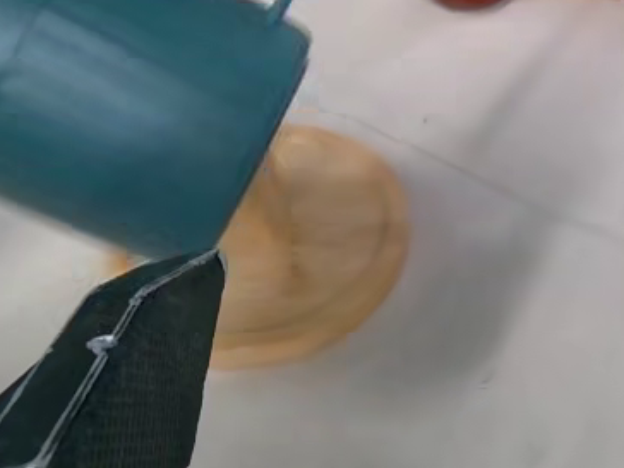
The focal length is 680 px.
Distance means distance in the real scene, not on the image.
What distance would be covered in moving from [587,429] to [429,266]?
3.41 inches

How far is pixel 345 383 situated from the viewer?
0.25m

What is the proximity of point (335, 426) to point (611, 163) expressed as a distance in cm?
17.1

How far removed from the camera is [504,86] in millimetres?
340

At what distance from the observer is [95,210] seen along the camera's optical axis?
0.16m

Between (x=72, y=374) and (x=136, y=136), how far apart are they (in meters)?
0.09

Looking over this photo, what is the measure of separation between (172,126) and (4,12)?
0.126 ft

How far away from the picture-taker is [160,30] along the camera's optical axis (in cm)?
14.8

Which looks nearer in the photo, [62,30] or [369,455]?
[62,30]

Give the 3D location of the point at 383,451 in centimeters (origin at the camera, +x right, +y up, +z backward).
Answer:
(2.4, -7.3, -23.1)

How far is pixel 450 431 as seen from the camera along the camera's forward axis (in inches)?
9.10

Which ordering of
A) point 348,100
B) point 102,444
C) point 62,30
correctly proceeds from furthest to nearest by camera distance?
point 348,100, point 62,30, point 102,444

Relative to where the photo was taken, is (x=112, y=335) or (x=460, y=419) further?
(x=460, y=419)

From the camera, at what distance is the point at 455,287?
0.27 metres

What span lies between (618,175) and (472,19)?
143mm

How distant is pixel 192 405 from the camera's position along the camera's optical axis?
0.09 metres

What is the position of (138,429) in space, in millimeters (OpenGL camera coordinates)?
(-18, -20, -74)

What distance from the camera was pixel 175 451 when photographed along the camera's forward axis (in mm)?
82

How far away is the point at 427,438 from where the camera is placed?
0.758ft

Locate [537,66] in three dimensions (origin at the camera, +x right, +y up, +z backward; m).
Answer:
(0.120, 0.090, -0.347)

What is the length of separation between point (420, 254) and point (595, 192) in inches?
3.33

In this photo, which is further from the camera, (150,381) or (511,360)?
(511,360)

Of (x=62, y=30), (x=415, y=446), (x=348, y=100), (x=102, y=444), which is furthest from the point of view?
(x=348, y=100)
